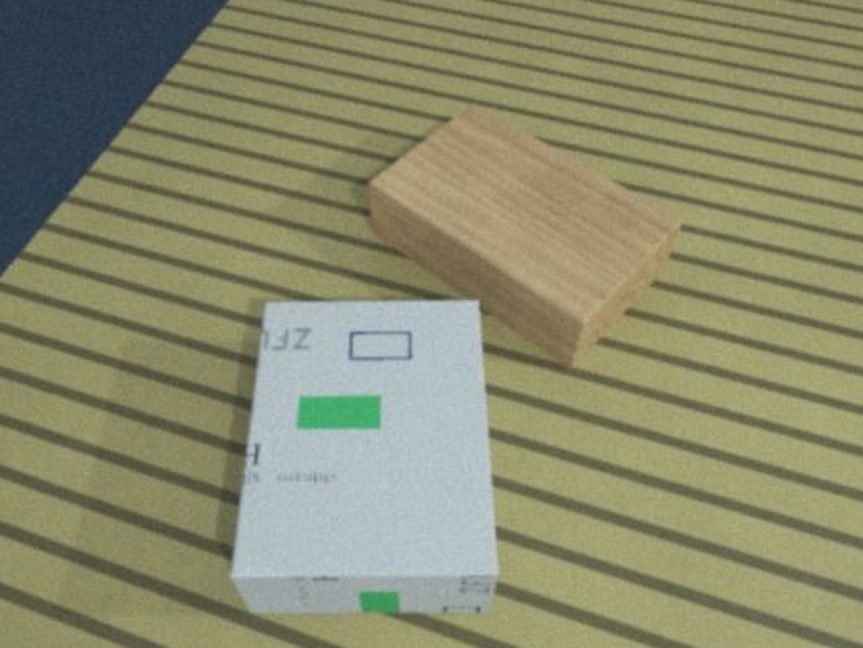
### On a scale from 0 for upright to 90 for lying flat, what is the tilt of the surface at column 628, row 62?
90 degrees

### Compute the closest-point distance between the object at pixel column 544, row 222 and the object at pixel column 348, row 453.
1.9 cm

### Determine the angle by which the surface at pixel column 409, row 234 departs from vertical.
0 degrees

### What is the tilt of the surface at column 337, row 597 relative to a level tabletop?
90 degrees

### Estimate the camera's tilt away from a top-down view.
35 degrees

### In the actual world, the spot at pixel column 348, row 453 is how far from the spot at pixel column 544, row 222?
11.5 cm

